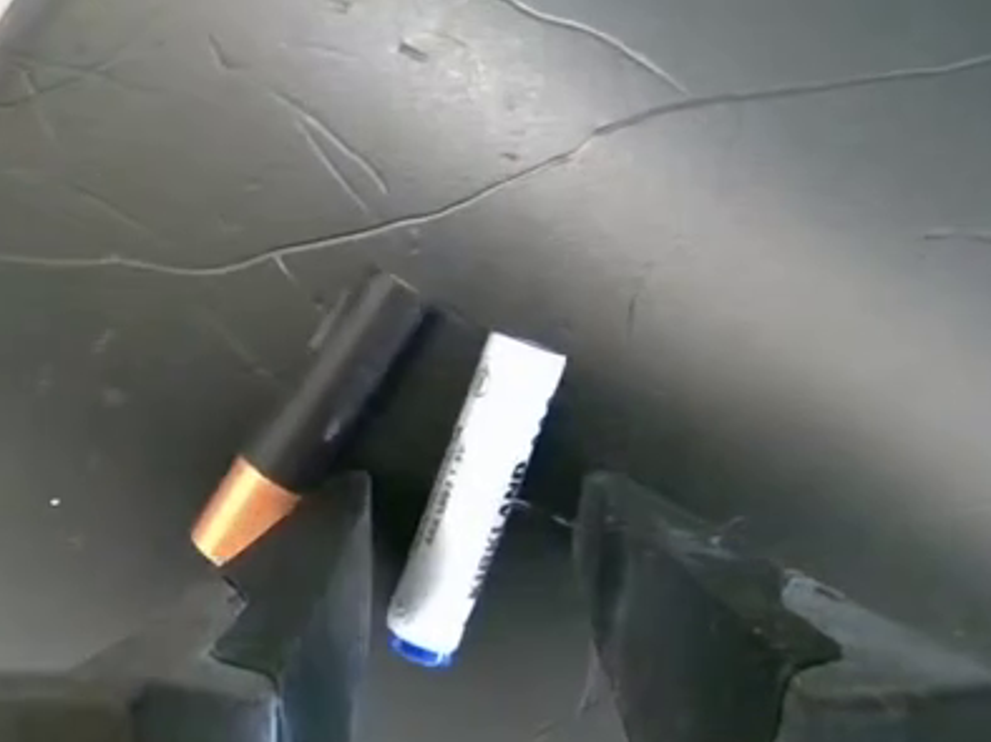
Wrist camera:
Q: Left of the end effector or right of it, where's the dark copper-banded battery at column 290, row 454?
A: left
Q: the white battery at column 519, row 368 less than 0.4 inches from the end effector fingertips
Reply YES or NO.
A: NO
